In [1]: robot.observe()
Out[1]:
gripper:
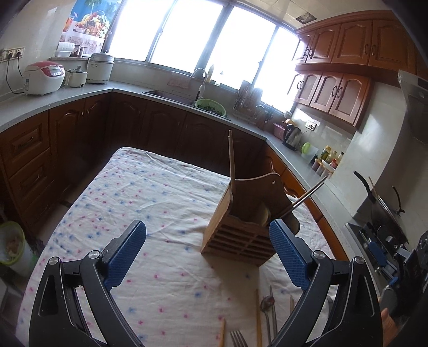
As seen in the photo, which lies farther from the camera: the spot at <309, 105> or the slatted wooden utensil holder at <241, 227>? the spot at <309, 105>
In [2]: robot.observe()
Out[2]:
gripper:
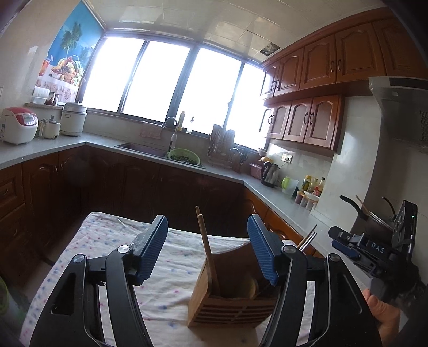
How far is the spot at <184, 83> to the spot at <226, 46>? 76.7 cm
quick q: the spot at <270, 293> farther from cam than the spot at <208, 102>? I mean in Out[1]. nope
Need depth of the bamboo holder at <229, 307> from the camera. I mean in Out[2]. 18.1 cm
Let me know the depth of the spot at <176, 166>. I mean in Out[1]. 52.6 cm
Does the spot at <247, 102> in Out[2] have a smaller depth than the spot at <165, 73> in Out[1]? nope
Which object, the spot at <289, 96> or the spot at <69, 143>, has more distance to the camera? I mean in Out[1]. the spot at <289, 96>
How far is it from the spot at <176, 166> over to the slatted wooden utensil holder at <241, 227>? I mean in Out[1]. 33.1 cm
